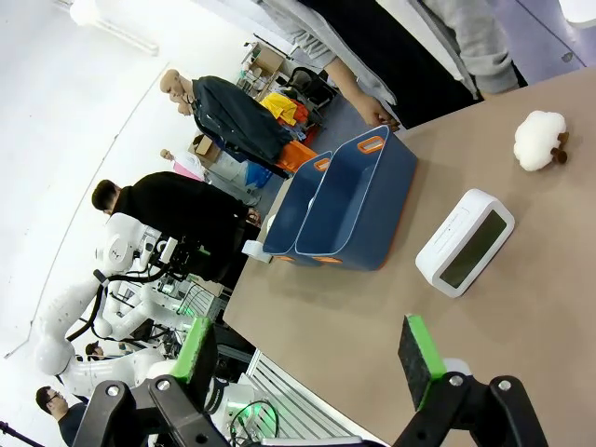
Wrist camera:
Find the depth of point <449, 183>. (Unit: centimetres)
53.2 cm

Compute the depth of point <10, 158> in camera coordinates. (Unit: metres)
3.404 m

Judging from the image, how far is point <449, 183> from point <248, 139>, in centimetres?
193.4 cm

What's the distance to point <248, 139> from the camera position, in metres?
2.284 m

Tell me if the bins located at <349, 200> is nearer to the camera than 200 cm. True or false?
true

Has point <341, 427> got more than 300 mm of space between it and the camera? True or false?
true

